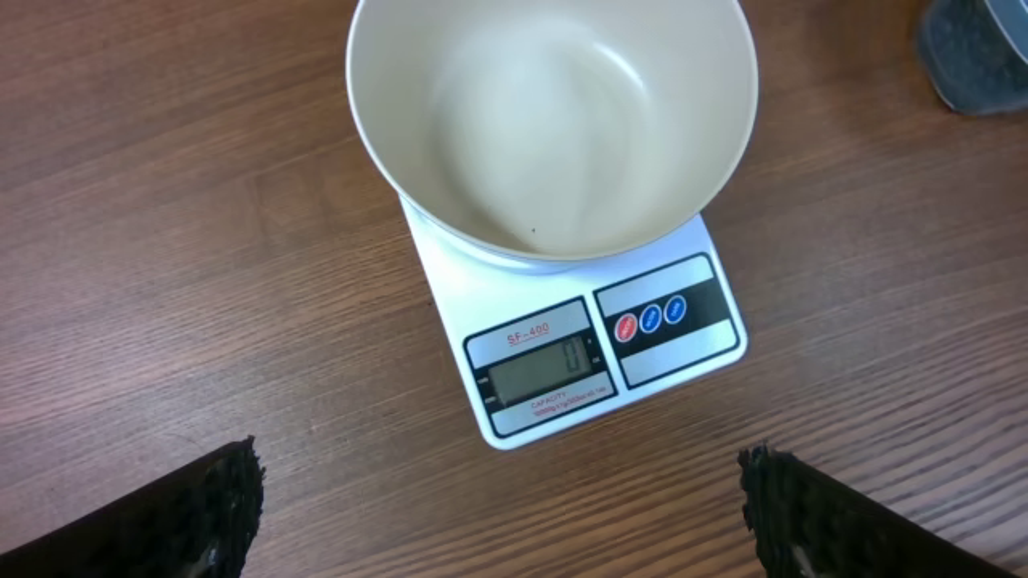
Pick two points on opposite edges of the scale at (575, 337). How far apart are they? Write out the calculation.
Real size ≈ 15.0 cm
Opposite edges: (446, 328), (708, 237)
Size in the image = sqrt((708 - 446)^2 + (328 - 237)^2) = 277 px
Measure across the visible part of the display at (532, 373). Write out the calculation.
Real size ≈ 5.0 cm
Opposite edges: (496, 387), (586, 353)
Size in the image = sqrt((586 - 496)^2 + (387 - 353)^2) = 96 px
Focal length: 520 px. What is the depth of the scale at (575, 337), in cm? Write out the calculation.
Depth = focal length * real size / size in the image = 520 * 15.0 / 277 = 28.2 cm
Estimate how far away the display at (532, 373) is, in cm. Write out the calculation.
Depth = focal length * real size / size in the image = 520 * 5.0 / 96 = 27.1 cm
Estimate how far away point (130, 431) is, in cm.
27.4
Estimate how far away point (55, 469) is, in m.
0.269
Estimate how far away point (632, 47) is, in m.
0.270
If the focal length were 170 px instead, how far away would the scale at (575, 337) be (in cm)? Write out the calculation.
Depth = focal length * real size / size in the image = 170 * 15.0 / 277 = 9.2 cm
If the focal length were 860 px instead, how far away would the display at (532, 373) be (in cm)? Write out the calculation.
Depth = focal length * real size / size in the image = 860 * 5.0 / 96 = 44.8 cm
